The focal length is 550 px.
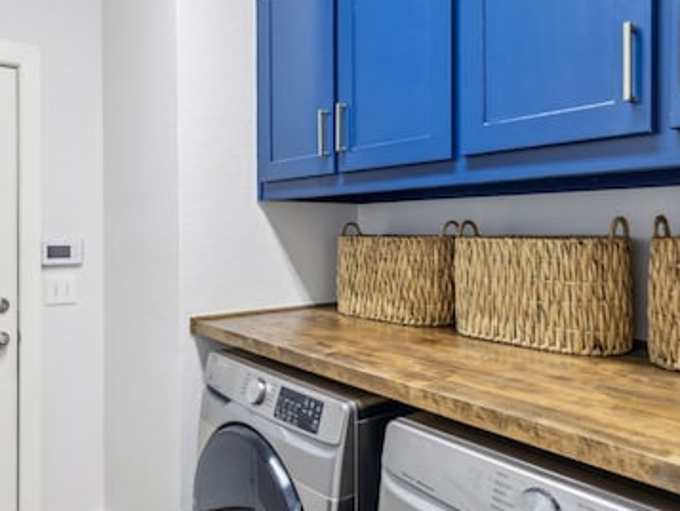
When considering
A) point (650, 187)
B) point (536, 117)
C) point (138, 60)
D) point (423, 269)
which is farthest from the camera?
point (138, 60)

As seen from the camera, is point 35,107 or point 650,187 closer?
point 650,187

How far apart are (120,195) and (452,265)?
1.30 meters

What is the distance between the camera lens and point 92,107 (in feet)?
7.33

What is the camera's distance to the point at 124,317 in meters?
2.09

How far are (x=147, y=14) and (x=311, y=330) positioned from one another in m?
1.26

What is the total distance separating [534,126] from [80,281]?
1875mm

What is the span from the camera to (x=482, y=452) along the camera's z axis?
90cm

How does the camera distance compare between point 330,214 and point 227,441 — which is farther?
point 330,214

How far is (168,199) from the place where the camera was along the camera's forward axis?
5.76 feet

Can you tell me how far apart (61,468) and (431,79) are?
209 centimetres

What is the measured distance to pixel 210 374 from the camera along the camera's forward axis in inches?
63.7

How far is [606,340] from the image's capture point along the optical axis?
1.25 m

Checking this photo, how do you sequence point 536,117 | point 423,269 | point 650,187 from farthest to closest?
point 423,269 → point 650,187 → point 536,117

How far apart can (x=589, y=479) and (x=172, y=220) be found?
4.43ft

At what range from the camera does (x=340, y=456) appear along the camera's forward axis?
113 cm

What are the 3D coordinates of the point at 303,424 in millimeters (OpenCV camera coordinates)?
(-84, 368, 1220)

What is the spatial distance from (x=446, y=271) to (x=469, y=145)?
0.46m

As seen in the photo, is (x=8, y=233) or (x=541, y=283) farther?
(x=8, y=233)

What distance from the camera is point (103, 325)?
7.53 ft

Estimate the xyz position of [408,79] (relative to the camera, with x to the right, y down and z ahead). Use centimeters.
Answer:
(17, -45, 139)

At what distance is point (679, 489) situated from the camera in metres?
0.70

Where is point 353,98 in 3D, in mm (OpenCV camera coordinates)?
(33, -448, 1541)
